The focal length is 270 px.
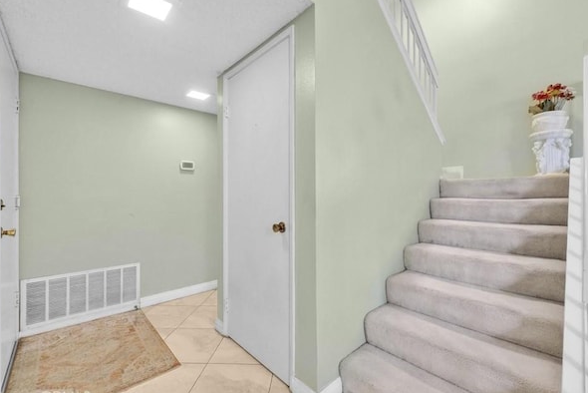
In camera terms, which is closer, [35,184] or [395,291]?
[395,291]

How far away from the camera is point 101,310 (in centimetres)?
254

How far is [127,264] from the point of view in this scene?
2698mm

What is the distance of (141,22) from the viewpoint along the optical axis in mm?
1600

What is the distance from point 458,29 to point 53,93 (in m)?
4.51

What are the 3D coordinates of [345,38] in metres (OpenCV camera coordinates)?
(0.32, -0.97, 1.65)

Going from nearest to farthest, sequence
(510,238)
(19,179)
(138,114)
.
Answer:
(510,238)
(19,179)
(138,114)

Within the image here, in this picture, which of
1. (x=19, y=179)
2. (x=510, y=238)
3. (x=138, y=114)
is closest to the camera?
(x=510, y=238)

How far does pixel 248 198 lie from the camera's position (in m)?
1.98

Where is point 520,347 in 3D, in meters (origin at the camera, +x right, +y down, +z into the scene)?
(1.14, 0.76, 1.34)

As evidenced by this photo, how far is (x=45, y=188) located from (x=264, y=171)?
189 cm

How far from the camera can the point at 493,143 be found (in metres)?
3.24

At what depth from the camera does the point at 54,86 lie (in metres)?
2.33

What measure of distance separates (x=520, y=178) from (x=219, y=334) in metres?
2.77

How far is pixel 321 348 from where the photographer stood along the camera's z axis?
1.49 metres

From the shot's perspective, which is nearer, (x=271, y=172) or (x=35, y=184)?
(x=271, y=172)

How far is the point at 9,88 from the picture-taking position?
1.88 meters

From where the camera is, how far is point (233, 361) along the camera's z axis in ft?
6.26

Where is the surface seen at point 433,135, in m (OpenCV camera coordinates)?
(1.37, -0.60, 2.62)

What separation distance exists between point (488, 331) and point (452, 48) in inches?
141

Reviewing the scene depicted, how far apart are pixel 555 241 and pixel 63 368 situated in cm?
322

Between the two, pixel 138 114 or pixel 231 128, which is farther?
pixel 138 114

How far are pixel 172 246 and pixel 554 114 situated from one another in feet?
13.3
